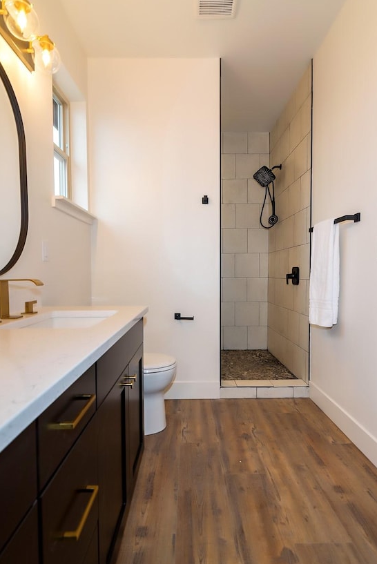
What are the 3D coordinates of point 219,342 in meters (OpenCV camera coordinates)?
(0.25, 0.48, 2.62)

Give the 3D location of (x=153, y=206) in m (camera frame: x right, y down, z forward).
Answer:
(-0.28, -0.60, 2.60)

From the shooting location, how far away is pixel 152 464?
172 cm

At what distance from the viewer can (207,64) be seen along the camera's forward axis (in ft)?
8.32

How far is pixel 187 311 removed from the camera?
2617 millimetres

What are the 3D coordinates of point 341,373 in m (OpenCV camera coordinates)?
(0.98, 0.59, 2.09)

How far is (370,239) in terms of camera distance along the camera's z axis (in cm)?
173

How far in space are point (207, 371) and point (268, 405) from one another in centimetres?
52

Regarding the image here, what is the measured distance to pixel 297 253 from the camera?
115 inches

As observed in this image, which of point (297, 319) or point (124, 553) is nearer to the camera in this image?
point (124, 553)

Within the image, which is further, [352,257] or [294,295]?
[294,295]

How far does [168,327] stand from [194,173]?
1235 millimetres

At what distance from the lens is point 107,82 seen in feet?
8.37

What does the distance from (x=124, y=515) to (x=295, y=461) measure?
3.12 feet

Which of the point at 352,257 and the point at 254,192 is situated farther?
the point at 254,192

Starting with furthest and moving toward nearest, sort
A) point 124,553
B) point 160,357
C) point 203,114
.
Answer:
point 203,114
point 160,357
point 124,553

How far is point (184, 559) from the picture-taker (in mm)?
1149

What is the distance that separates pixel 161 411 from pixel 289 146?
266 cm

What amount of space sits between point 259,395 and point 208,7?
271cm

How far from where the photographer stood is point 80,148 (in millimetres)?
2515

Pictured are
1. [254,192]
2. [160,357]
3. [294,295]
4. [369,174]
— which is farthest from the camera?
[254,192]

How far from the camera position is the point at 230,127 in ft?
12.4

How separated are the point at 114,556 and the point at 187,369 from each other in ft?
5.14
